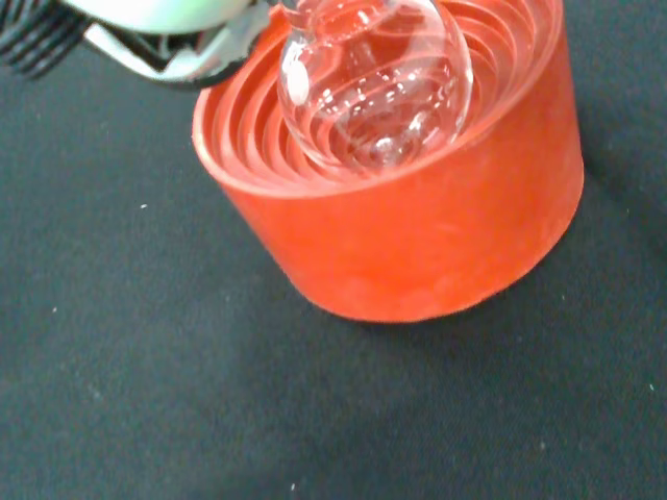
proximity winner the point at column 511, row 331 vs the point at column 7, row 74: the point at column 511, row 331
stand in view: true
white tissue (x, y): not found
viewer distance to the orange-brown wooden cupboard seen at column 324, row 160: can't see any orange-brown wooden cupboard
